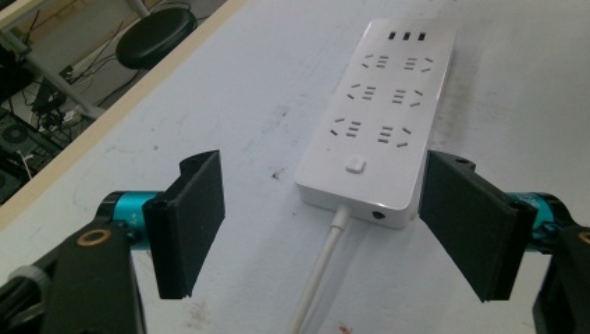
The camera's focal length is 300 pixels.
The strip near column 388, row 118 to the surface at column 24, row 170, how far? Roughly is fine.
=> Just about 1518 millimetres.
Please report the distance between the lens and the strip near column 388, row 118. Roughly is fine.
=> I'd say 241 millimetres.
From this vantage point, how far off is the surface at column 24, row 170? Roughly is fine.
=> The camera is 1209 millimetres from the surface at column 24, row 170.
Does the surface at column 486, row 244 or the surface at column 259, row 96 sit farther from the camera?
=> the surface at column 259, row 96
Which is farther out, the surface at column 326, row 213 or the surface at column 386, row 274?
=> The surface at column 326, row 213 is farther.
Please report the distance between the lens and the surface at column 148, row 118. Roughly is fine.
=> Roughly 373 millimetres from the viewpoint.
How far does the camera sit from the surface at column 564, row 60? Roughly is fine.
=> About 268 millimetres from the camera.
